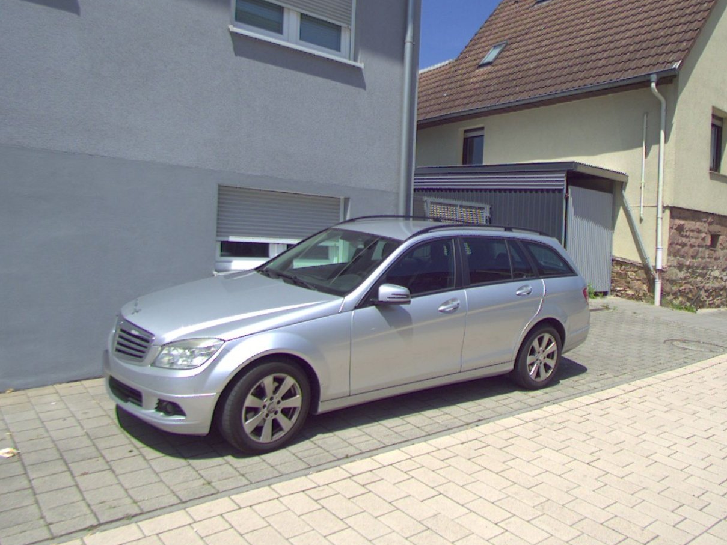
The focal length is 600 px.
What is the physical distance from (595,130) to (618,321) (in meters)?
5.53

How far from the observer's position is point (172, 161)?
5579 mm

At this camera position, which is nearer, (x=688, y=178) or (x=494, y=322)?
(x=494, y=322)

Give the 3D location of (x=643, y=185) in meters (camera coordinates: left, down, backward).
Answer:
(-5.78, -1.72, -11.99)

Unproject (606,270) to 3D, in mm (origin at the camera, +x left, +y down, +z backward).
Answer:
(-5109, -36, -12285)

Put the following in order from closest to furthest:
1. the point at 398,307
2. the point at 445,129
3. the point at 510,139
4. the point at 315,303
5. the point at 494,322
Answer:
the point at 315,303, the point at 398,307, the point at 494,322, the point at 510,139, the point at 445,129

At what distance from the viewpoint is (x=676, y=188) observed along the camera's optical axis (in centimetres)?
1144

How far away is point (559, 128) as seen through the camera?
44.6 ft

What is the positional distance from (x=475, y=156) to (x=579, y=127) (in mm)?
3440

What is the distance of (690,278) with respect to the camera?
39.6 ft

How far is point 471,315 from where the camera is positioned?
15.8 feet

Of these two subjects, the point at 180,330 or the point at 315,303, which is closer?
the point at 180,330

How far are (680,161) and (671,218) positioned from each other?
3.65 feet

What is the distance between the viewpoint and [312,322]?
4.04 meters

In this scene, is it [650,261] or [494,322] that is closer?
[494,322]

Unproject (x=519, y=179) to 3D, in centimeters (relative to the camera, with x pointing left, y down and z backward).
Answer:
(-324, -185, -1215)

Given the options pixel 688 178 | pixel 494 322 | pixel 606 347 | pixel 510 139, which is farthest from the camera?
pixel 510 139

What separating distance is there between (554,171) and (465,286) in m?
7.47

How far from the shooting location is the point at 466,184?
1328 centimetres

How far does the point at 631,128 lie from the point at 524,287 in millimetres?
8647

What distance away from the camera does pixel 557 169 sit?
37.3 ft

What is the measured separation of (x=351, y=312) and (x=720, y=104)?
1193cm

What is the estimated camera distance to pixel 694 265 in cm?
1213
